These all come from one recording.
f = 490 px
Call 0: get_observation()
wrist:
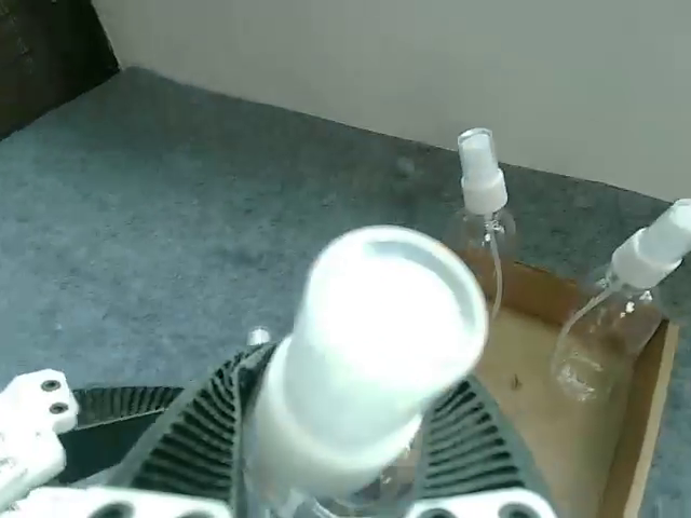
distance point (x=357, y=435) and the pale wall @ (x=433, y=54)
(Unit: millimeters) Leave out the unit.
389
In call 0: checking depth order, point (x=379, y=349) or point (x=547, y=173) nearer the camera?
point (x=379, y=349)
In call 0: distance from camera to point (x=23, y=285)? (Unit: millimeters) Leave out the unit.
401
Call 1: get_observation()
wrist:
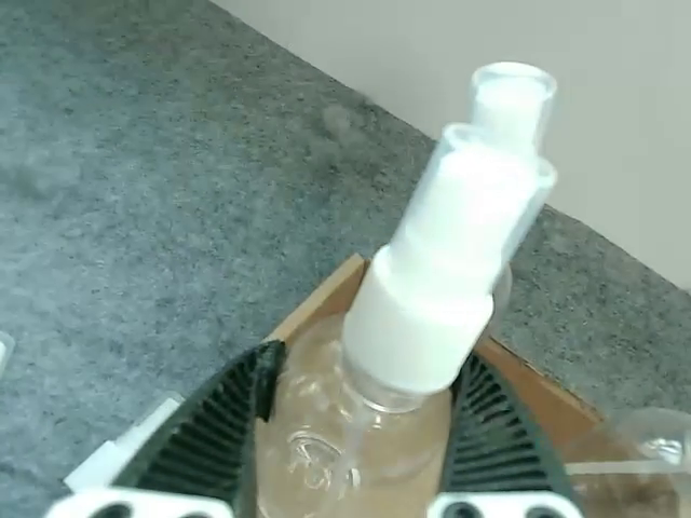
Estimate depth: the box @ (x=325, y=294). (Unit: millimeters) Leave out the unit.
184
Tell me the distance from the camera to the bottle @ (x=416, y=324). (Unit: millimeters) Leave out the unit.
97
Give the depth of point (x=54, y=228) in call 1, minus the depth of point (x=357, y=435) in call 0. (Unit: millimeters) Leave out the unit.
125
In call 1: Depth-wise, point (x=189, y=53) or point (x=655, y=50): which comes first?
point (x=655, y=50)
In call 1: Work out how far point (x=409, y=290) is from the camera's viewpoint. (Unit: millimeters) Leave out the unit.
96
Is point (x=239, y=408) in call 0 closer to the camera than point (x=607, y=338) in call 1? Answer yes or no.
yes
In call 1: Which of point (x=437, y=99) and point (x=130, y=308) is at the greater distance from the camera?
point (x=437, y=99)
